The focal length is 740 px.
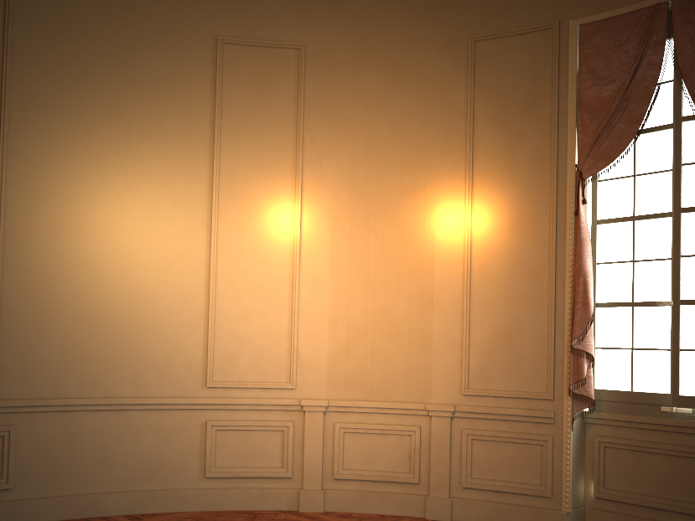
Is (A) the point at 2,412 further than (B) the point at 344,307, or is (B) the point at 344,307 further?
(B) the point at 344,307

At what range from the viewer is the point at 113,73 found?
5828 millimetres

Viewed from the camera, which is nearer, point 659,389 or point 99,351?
point 659,389

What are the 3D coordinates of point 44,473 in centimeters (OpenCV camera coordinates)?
(-220, 155, 530)

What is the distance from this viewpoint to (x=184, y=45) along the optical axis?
6059 mm

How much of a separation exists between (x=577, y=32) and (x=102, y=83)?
3568mm

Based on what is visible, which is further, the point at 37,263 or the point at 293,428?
the point at 293,428

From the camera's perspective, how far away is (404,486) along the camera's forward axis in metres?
5.74

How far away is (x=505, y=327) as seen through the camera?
18.4ft

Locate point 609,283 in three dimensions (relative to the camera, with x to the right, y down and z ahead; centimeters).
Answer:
(193, 17, 548)

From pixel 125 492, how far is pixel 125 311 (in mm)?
1382

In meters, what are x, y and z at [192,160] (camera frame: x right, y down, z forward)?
(-1.23, -0.79, 5.99)

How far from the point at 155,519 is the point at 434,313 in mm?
2629

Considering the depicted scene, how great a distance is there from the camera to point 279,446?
5.87 metres

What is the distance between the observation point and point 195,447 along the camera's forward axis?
18.9ft

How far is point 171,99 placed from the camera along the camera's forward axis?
5.98 m

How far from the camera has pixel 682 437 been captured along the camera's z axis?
4.97 meters

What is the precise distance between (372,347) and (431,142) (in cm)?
170

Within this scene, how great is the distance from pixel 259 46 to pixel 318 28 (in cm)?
51

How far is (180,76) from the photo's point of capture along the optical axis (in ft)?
19.8

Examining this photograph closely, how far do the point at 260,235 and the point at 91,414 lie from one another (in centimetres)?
189
